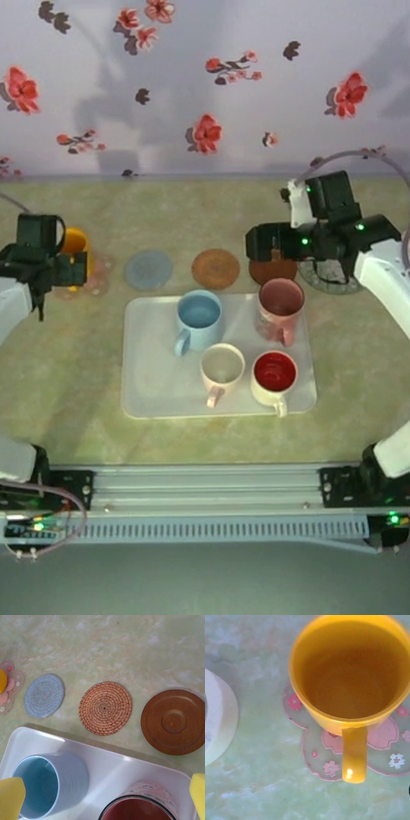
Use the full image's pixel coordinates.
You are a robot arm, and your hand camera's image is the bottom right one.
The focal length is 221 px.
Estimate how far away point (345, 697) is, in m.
0.23
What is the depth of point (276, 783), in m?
0.23
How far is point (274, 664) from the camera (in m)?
0.27
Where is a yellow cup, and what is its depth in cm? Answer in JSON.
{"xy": [354, 669], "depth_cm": 23.6}
